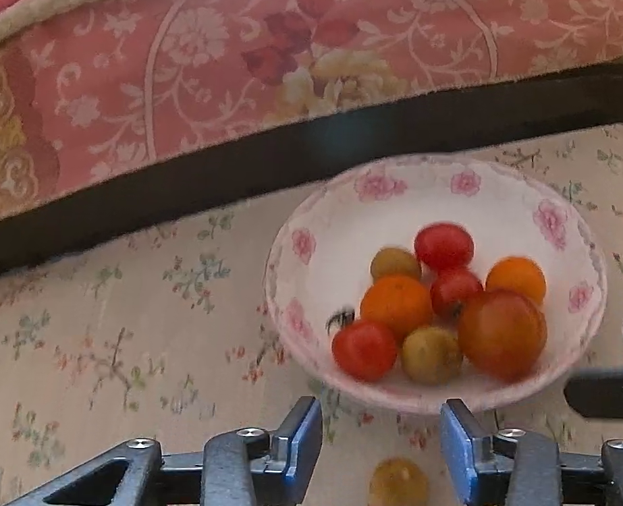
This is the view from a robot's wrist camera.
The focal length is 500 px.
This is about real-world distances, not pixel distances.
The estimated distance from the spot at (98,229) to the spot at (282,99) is 16.4 centimetres.
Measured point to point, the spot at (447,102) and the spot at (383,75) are 5.3 centimetres apart.
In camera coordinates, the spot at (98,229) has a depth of 35.5 centimetres.
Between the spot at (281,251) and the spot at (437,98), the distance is 16.5 centimetres.
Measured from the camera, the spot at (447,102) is 34.6 centimetres away.
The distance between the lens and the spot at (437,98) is 34.3 centimetres.
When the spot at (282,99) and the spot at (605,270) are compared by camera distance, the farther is the spot at (282,99).
